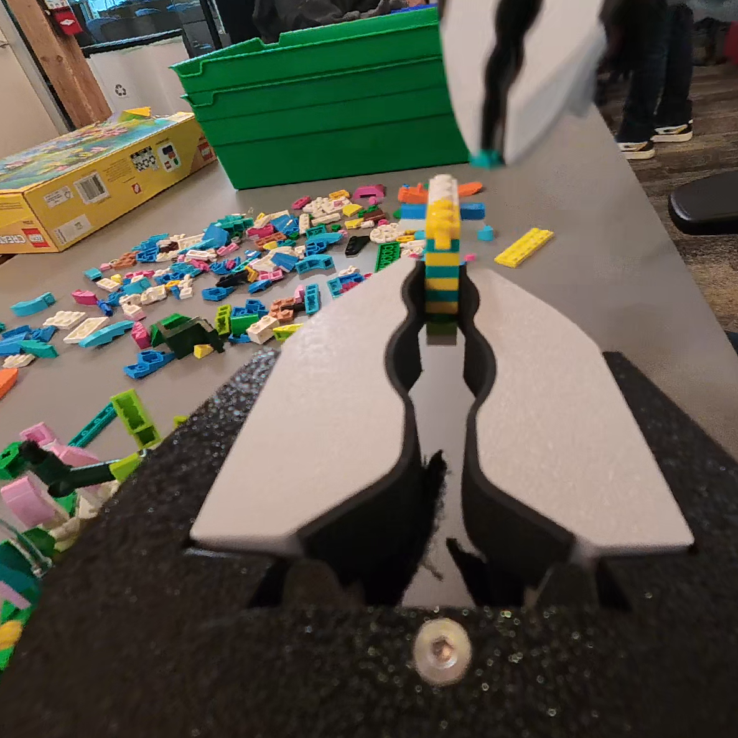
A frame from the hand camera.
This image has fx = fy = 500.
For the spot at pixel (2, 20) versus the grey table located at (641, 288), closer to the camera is the grey table located at (641, 288).
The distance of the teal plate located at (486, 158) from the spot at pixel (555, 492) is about 5.9 inches.
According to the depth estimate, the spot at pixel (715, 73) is 112.5 inches from the camera.
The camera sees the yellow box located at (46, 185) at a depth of 19.2 inches.
